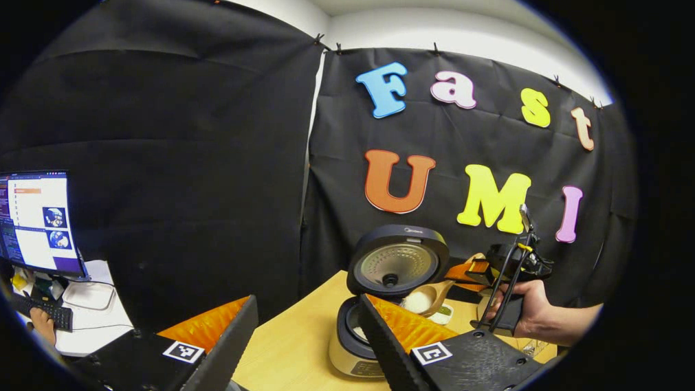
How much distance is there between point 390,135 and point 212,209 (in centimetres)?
82.8

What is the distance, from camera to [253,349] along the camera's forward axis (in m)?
0.356

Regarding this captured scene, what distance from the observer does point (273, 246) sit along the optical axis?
0.936 m

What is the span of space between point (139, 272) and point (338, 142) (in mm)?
1039

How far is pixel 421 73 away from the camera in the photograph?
0.901 metres

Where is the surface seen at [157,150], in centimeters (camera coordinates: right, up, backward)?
(-57.3, 17.2, -47.1)

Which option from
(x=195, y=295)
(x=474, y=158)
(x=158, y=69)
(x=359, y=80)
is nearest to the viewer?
(x=158, y=69)

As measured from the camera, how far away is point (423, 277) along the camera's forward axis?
1.552 ft

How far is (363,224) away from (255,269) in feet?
1.788

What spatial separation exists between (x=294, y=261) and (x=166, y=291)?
2.170 ft

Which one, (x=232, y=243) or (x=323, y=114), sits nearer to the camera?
(x=232, y=243)

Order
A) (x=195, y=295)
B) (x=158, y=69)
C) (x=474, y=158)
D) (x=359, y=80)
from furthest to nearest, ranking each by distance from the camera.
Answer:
(x=359, y=80) > (x=474, y=158) > (x=195, y=295) > (x=158, y=69)

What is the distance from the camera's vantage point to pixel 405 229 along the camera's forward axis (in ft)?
1.317

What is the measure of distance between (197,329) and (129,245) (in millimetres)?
698

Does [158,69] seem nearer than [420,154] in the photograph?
Yes

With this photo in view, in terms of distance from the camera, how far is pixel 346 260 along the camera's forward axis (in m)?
1.026

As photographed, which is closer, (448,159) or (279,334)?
(279,334)

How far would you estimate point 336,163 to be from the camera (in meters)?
1.022

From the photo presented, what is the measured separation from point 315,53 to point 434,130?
76.3 cm

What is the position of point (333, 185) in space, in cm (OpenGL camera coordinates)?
(-6.3, 5.1, -102.1)

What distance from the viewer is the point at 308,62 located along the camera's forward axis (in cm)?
91.8

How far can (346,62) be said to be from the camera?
0.989 meters

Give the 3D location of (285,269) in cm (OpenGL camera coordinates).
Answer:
(-30.3, -42.0, -101.1)
